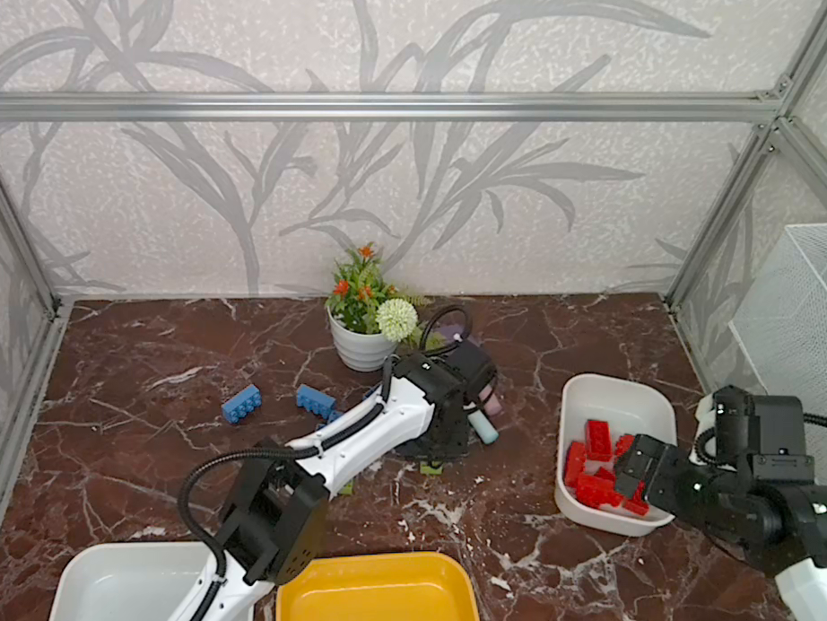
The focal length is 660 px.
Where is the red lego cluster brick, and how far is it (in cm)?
(577, 451), 103.5 cm
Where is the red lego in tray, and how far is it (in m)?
(597, 444), 1.004 m
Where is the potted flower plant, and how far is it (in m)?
(365, 310), 1.020 m
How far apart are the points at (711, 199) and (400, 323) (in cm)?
59.0
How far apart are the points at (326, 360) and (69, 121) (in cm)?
54.9
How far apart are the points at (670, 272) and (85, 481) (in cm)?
108.2
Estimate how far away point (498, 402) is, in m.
1.07
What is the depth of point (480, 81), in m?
0.96
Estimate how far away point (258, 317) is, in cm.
121.4
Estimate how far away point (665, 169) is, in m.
1.07
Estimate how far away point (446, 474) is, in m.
1.00
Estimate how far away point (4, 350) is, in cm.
113.1
